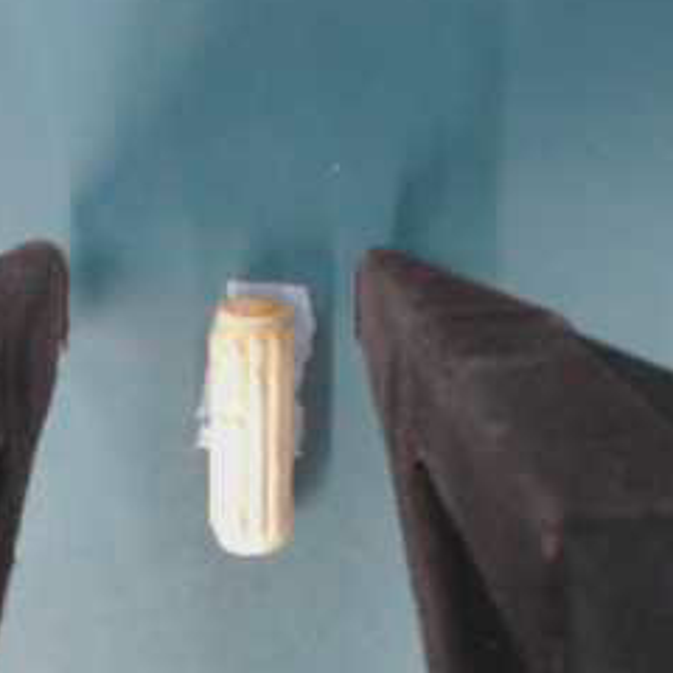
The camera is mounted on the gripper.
Determine the length of the rod. Reply in plain English.
Maybe 1 inch.
What depth does the camera see the rod at? Reply in plain English.
Its depth is about 7 inches.
